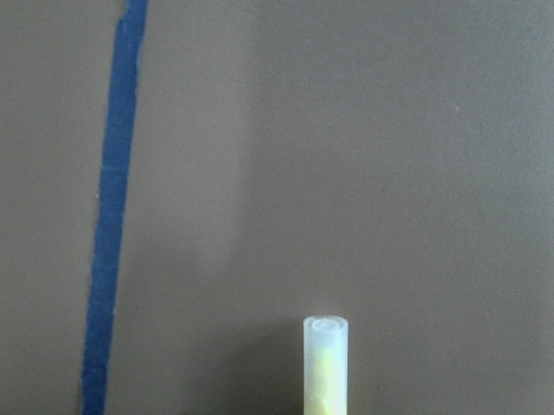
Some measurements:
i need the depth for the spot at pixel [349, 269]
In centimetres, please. 14.8 cm
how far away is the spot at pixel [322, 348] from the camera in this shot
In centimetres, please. 14.4 cm
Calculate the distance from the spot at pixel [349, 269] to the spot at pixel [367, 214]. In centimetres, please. 2.1 cm
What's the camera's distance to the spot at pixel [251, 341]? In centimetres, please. 15.1 cm
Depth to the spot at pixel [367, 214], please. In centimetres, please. 14.6 cm
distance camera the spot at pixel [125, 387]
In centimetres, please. 15.3 cm
